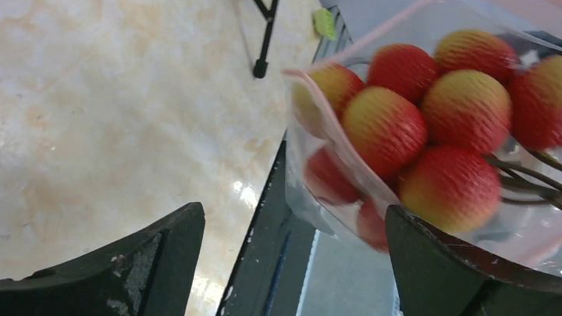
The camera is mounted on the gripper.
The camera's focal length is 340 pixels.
Prompt: How far must the jaws travel forward to reach the level of the bag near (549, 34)?
1: 6.2 centimetres
2: 9.5 centimetres
Response: 1: 6.2 centimetres

Prompt: fingertips to the red fruit near (402, 68) under 4 centimetres?
1: Yes
2: No
Response: 2: No

Prompt: what's the side-to-side gap from the fingers to the bag
1: 11.6 centimetres to the left
2: 11.6 centimetres to the right
Response: 2: 11.6 centimetres to the right

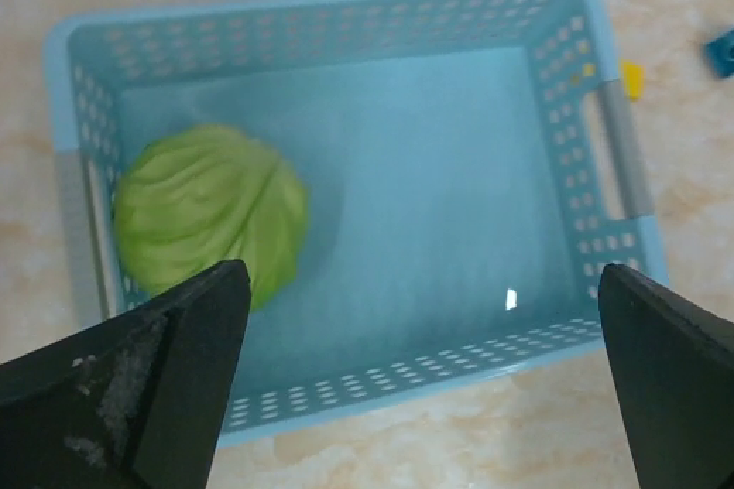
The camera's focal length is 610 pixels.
Prompt: How far must the jaws travel forward to reach the level of the blue block?
1: 84.0 centimetres
2: 30.0 centimetres
3: 50.2 centimetres
Response: 2: 30.0 centimetres

Prompt: what's the side-to-side gap from the fingers to the blue block
1: 23.5 centimetres to the left
2: 23.5 centimetres to the right
Response: 2: 23.5 centimetres to the right

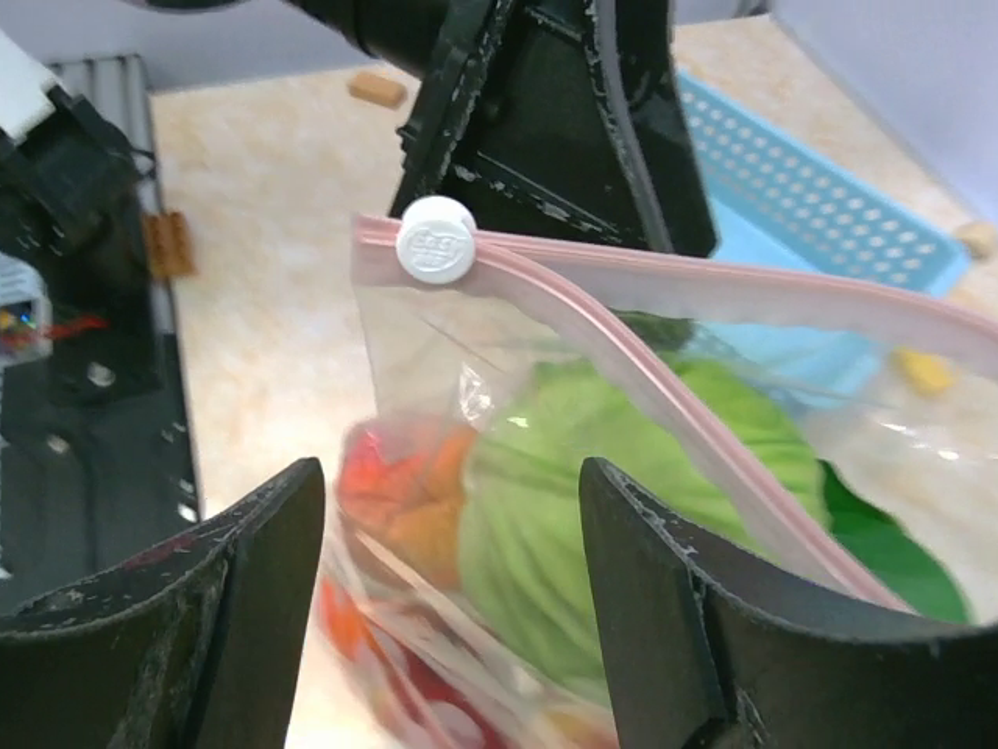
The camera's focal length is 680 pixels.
Prompt: How far must the jaws travel forward to reach the level of the white slider near (434, 237)?
1: 3.5 centimetres
2: 2.3 centimetres
Response: 1: 3.5 centimetres

Prompt: what's the side-to-side gap from the fingers to the white slider near (434, 237)
Response: 0.3 centimetres to the left

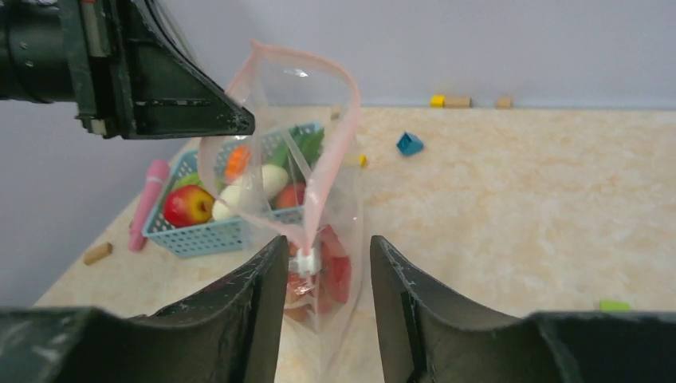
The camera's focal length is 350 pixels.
Prompt: How far must the jaws travel forward to reach the level of the white radish near (273, 173)?
1: 13.9 centimetres
2: 28.8 centimetres
Response: 2: 28.8 centimetres

Prompt: what's the side-to-side gap from the fingers to the white radish near (273, 173)
1: 9.5 centimetres to the left
2: 9.5 centimetres to the right
Response: 1: 9.5 centimetres to the left

